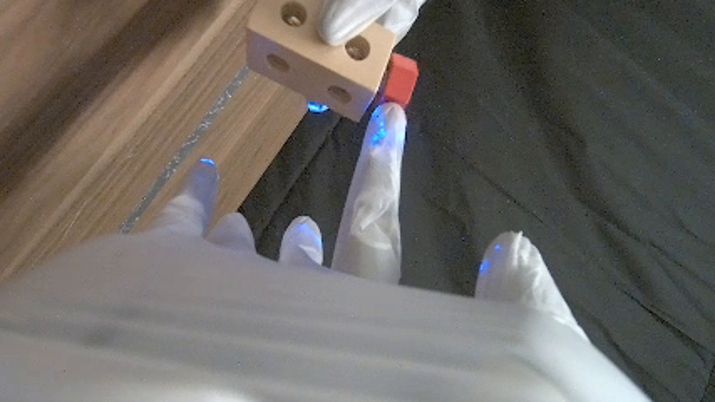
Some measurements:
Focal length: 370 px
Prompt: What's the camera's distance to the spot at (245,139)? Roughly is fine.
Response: ~462 mm

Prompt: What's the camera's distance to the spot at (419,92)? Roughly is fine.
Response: ~685 mm

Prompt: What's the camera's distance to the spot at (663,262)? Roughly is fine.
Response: ~695 mm

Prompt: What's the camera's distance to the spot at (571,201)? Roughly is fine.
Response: ~690 mm

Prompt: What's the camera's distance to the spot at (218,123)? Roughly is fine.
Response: ~375 mm

